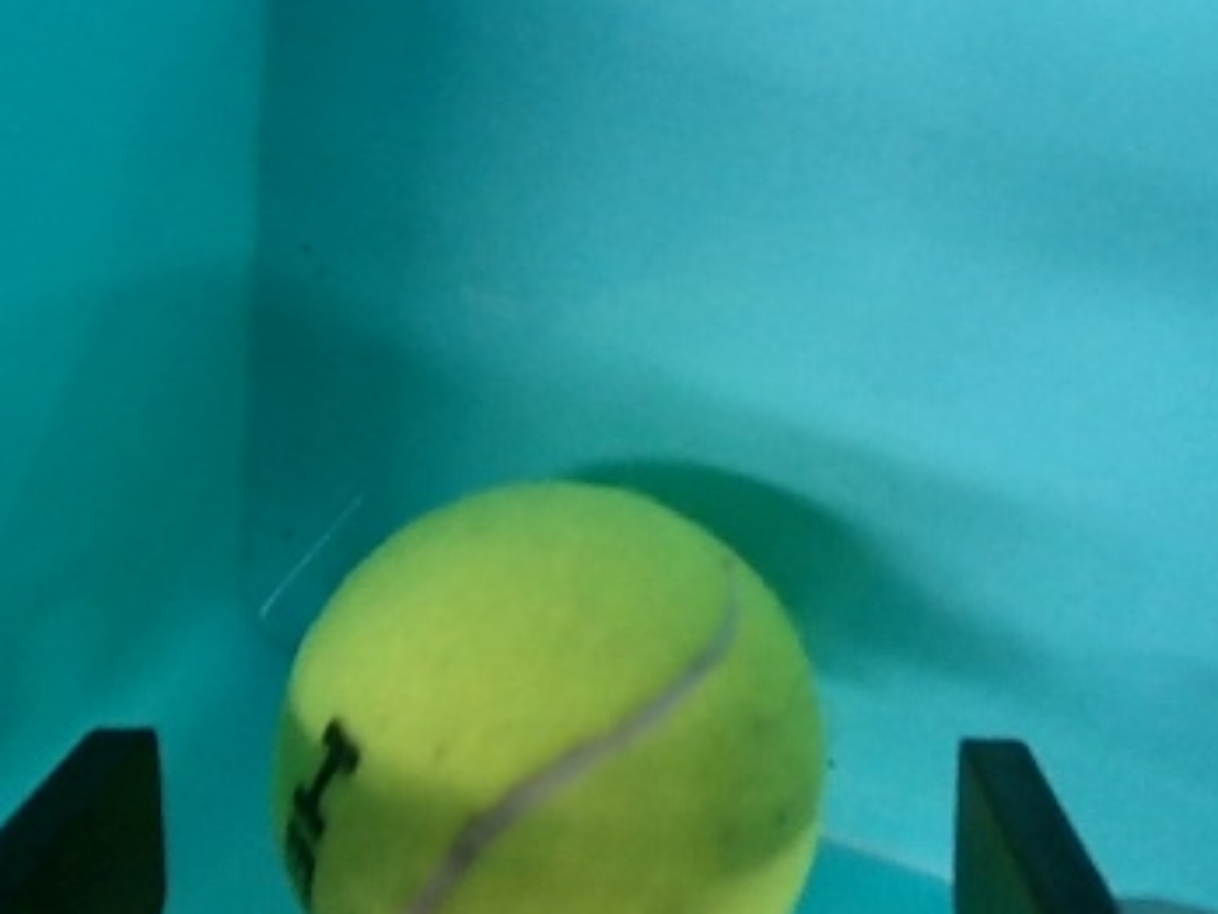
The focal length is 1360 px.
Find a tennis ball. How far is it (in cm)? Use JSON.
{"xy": [554, 726], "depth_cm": 14.6}
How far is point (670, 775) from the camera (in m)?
0.147
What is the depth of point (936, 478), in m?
0.178
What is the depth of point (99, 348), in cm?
16.4
